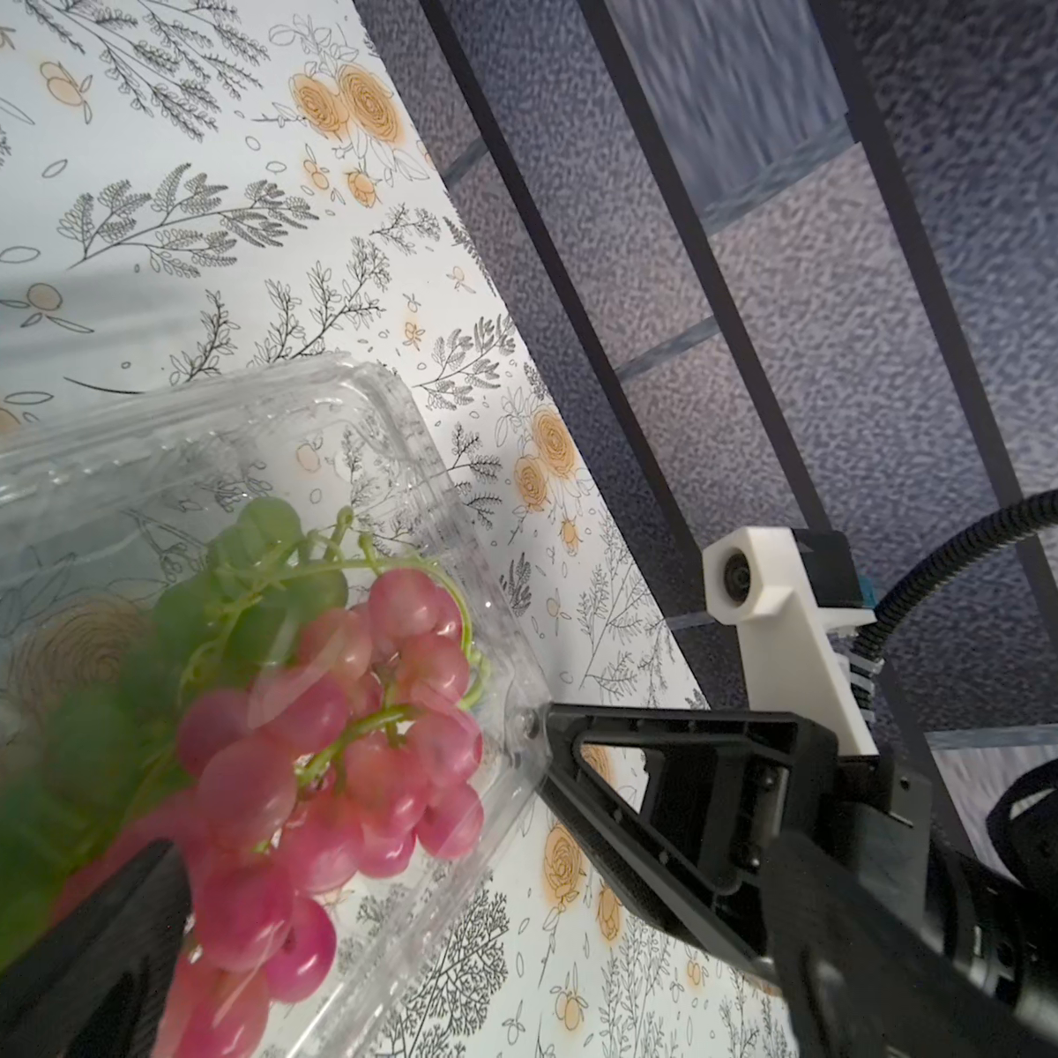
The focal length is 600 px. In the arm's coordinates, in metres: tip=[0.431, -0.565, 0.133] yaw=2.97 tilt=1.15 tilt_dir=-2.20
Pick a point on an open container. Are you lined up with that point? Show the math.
Open container: at (423, 439)
Spot straight below the gripper: (196, 863)
Gap right in the picture ≈ 0.067 m
Gap up in the picture ≈ 0.161 m
Picture right, in the arm's axes = (cos(yaw), sin(yaw)) = (cos(2.97), sin(2.97)) = (-0.985, 0.171)
Picture up, in the arm's axes = (-sin(yaw), cos(yaw)) = (-0.171, -0.985)
Move = gap right * picture right + gap up * picture up = 0.067 * (-0.985, 0.171) + 0.161 * (-0.171, -0.985) = (-0.094, -0.147) m
Goal = tip + move = (0.431, -0.565) + (-0.094, -0.147) = (0.337, -0.712) m
Length of the move = sqrt((-0.094)^2 + (-0.147)^2) = 0.174 m
Lined up (within 0.02 m)? 0.174 >= 0.02, so no
